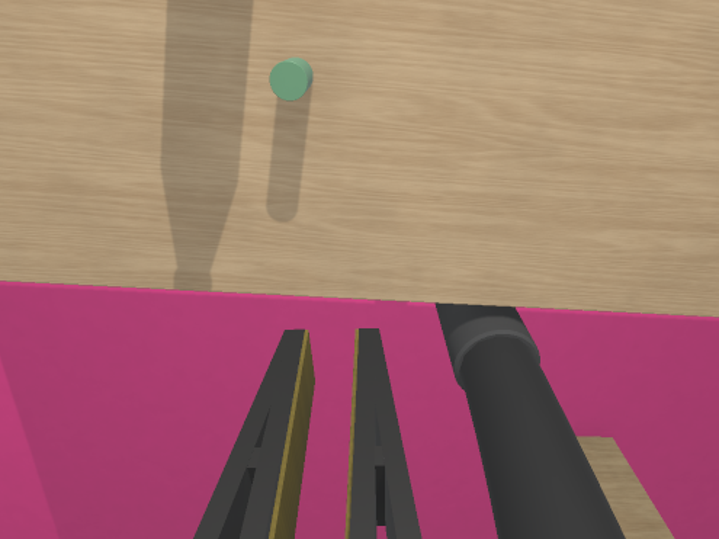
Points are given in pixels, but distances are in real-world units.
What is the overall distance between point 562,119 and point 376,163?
161 mm

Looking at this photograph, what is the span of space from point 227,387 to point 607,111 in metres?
1.575

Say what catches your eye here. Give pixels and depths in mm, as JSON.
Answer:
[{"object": "cylinder", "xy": [291, 79], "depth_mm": 331}]

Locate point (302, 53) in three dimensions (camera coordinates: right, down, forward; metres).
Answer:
(-0.044, -0.169, 0.365)

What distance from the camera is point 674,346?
162.3cm

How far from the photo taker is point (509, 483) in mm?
325

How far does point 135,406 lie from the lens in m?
1.739

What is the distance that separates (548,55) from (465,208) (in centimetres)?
14.0

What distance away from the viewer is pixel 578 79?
37.2 cm

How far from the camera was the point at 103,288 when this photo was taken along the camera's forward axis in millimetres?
1516

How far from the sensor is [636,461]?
188.7 cm

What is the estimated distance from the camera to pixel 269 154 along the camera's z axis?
402 millimetres

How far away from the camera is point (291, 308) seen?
5.086 ft

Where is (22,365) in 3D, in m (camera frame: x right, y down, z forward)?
(-1.127, 0.317, 1.654)
